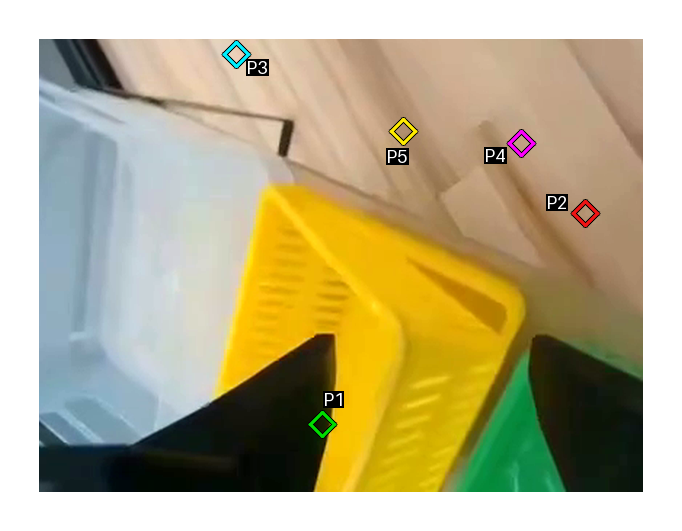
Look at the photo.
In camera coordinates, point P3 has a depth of 18.4 inches.
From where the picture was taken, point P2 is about 12.5 inches away.
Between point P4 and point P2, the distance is 2.7 inches.
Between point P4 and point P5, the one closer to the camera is point P4.
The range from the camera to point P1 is 3.7 inches.
